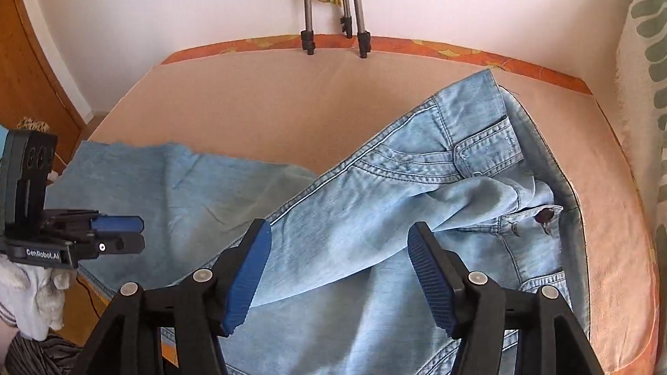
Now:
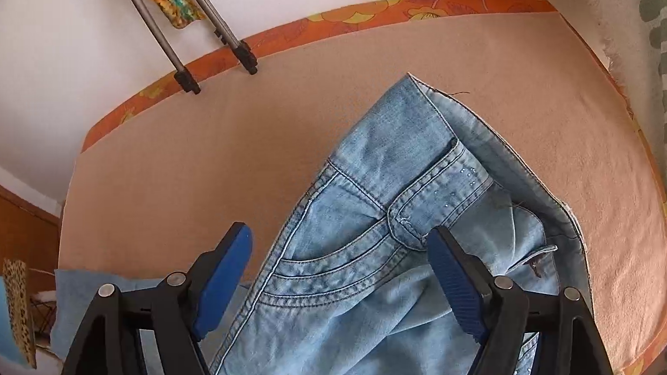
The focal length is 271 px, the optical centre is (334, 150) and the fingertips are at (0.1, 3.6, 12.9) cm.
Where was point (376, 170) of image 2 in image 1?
[456, 116]
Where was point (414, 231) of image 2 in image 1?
[468, 167]
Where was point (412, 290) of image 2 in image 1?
[464, 196]
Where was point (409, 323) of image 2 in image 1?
[455, 223]
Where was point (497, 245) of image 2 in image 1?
[523, 186]
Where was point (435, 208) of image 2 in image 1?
[483, 159]
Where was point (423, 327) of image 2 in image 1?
[463, 234]
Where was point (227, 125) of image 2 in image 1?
[334, 80]
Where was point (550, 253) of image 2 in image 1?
[557, 217]
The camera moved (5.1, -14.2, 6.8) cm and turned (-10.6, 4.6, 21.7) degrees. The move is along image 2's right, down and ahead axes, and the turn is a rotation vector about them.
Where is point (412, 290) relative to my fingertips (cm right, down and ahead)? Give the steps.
Match in image 1: (464, 196)
Lens distortion: too large to triangulate
Depth by eye ≈ 16.7 cm
Right of the camera ≈ 5.5 cm
Down from the camera ≈ 9.9 cm
Offset = (right, down, depth) - fingertips = (5.5, 9.9, 16.7) - (0.1, 3.6, 12.9) = (5.4, 6.3, 3.8) cm
If I closed now, would that point be between the fingertips? no
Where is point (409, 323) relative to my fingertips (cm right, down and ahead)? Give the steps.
Match in image 1: (455, 223)
Lens distortion: too large to triangulate
Depth by eye ≈ 16.0 cm
Right of the camera ≈ 5.4 cm
Down from the camera ≈ 12.4 cm
Offset = (right, down, depth) - fingertips = (5.4, 12.4, 16.0) - (0.1, 3.6, 12.9) = (5.3, 8.8, 3.1) cm
If I closed now, would that point be between the fingertips? no
